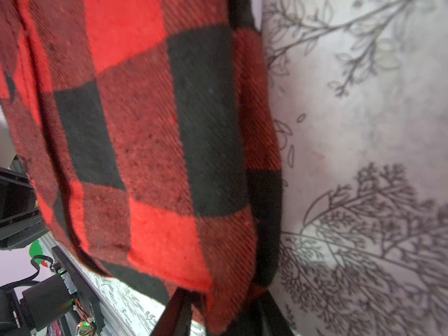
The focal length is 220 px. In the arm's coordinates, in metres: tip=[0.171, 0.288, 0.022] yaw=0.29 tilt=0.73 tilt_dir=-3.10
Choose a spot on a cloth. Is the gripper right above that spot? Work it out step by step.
Cloth: at (128, 70)
Spot straight below the gripper: (236, 276)
Offset right in the picture: about -0.016 m
Offset up in the picture: about 0.084 m
Picture right, in the arm's axes = (cos(yaw), sin(yaw)) = (cos(0.29), sin(0.29)) = (0.958, 0.286)
Picture up, in the arm's axes = (-sin(yaw), cos(yaw)) = (-0.286, 0.958)
Move = offset right * picture right + offset up * picture up = -0.016 * (0.958, 0.286) + 0.084 * (-0.286, 0.958) = (-0.039, 0.076) m
Goal = tip + move = (0.171, 0.288) + (-0.039, 0.076) = (0.132, 0.364) m
Distance to move = sqrt((-0.039)^2 + 0.076^2) = 0.085 m
Lined up (within 0.02 m)? 0.085 >= 0.02, so no
